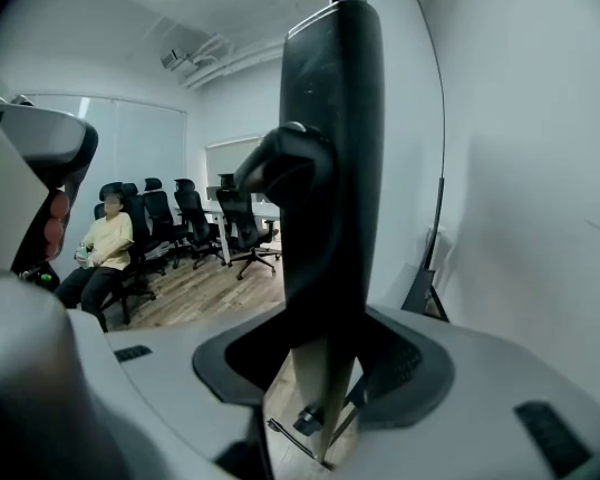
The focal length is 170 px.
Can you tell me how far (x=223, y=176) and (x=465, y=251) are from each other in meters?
2.22

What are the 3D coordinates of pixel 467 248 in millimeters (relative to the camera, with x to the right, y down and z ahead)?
(1192, 90, 867)

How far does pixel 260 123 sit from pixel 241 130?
370 mm

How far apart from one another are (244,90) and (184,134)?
1278 millimetres

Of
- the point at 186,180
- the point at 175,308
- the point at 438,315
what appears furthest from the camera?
the point at 186,180

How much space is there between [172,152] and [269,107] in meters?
1.77

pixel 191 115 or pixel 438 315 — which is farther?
pixel 191 115

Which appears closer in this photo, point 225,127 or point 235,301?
point 235,301

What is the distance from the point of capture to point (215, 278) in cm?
197.3

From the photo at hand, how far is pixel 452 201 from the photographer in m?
1.09

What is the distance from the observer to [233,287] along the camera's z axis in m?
1.82

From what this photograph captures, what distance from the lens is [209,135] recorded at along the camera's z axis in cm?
253.1

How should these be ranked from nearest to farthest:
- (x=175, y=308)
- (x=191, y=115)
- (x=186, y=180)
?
(x=175, y=308) < (x=186, y=180) < (x=191, y=115)

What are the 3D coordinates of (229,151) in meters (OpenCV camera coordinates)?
(-1.233, -1.467, 2.550)

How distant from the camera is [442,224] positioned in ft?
4.26

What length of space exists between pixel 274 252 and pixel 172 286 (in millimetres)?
1384

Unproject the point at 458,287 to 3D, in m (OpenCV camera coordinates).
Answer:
(1.198, 0.400, 0.948)

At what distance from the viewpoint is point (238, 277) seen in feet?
6.38

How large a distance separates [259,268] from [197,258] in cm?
106.7

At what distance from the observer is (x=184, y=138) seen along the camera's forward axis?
2.36 m

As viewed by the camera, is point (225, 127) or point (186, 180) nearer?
point (186, 180)

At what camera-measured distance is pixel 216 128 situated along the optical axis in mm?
2426

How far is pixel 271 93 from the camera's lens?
6.191 ft
